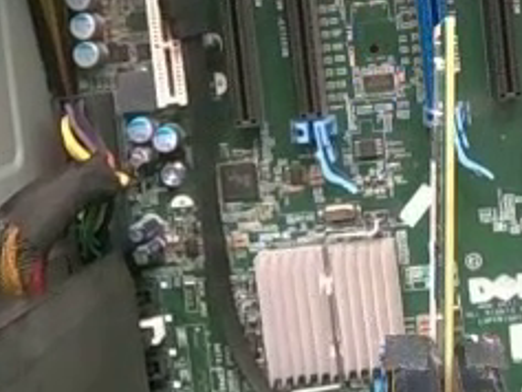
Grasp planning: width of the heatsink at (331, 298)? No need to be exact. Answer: About 4cm.
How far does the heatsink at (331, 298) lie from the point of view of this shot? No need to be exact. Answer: About 27cm.
